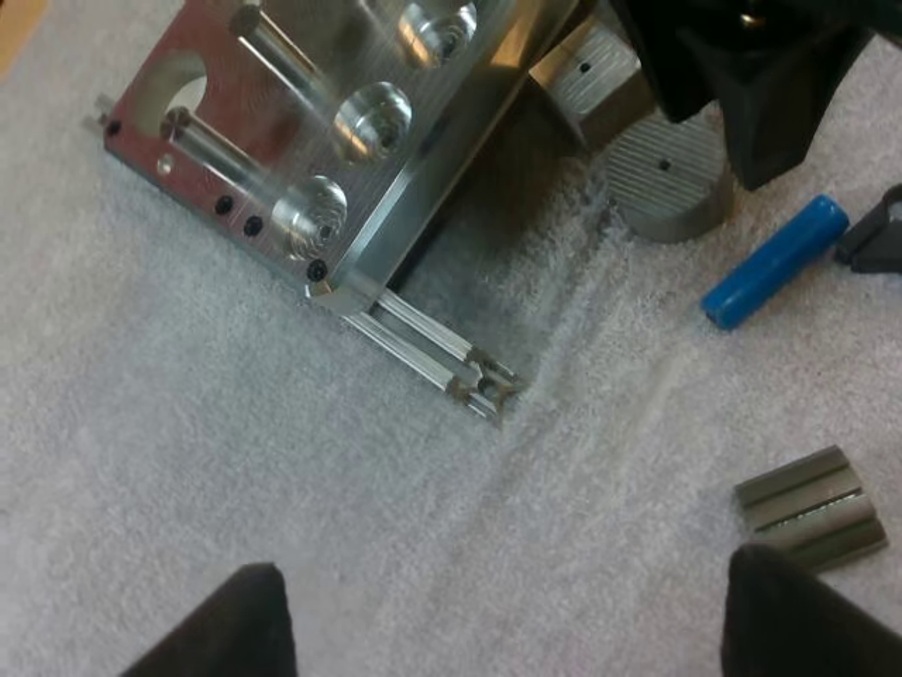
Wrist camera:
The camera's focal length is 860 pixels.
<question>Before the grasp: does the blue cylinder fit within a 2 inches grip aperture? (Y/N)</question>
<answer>Y</answer>
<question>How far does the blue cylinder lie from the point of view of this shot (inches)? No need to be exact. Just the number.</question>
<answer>14</answer>
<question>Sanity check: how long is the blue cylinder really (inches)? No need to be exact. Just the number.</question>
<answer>3</answer>
